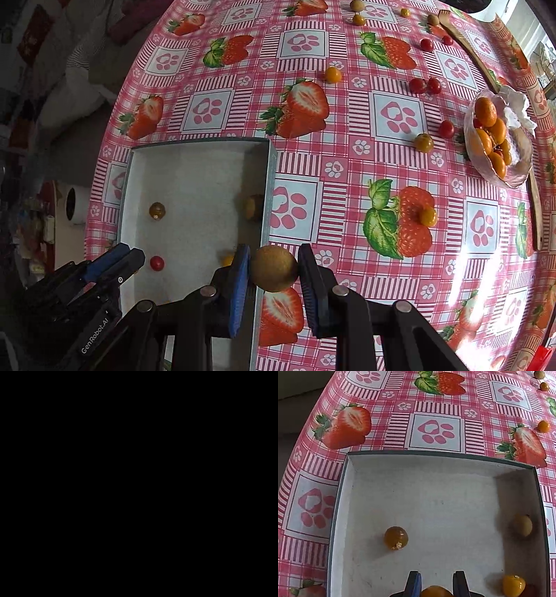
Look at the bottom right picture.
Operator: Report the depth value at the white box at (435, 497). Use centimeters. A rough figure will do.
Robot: About 22 cm from the camera.
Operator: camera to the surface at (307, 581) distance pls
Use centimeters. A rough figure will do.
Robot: Depth: 17 cm.
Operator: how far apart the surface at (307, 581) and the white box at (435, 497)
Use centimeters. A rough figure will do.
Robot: They're about 17 cm apart.
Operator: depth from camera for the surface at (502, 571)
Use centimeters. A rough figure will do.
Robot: 18 cm from the camera.
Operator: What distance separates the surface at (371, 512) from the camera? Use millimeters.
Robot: The surface at (371, 512) sits about 214 mm away.
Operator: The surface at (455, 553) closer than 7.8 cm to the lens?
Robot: No.
